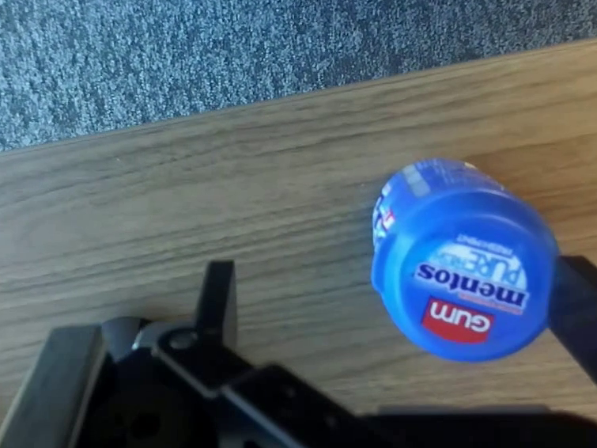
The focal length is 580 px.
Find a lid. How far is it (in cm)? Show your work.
Pixel: (466, 256)
Endpoints: (450, 359), (475, 191)
Size in pixels = sqrt((475 - 450)^2 + (359 - 191)^2) = 170 px
Actual size: about 5.2 cm
Depth = focal length * actual size / size in pixels = 580 * 5.2 / 170 = 17.7 cm
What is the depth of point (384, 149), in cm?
26.8
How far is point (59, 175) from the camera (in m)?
0.294
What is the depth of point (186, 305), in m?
0.299
